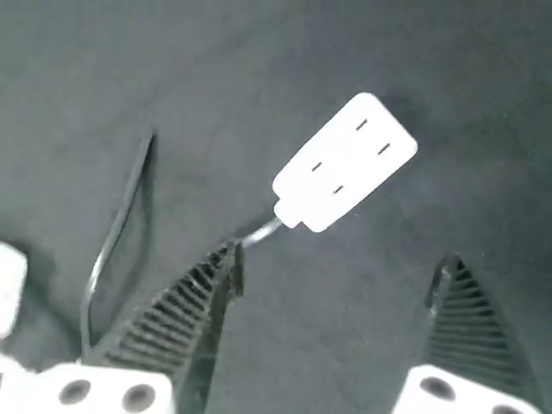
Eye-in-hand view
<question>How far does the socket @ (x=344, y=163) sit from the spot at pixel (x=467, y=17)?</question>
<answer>Roughly 69 mm.</answer>
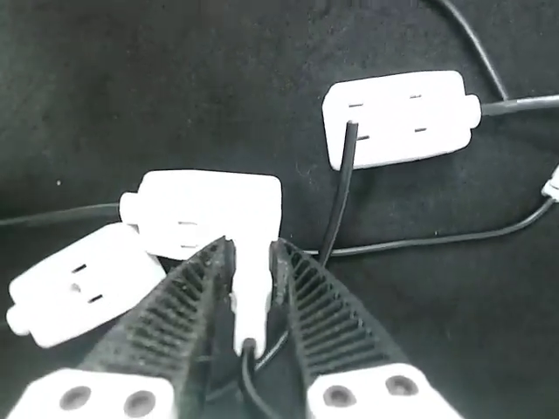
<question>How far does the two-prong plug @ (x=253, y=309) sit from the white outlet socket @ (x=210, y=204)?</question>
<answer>Roughly 49 mm.</answer>
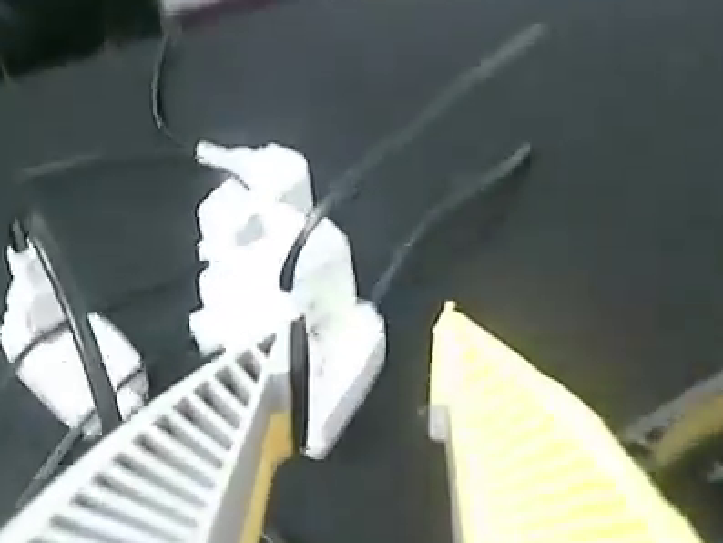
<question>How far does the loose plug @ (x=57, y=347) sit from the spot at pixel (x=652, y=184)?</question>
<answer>Roughly 247 mm.</answer>
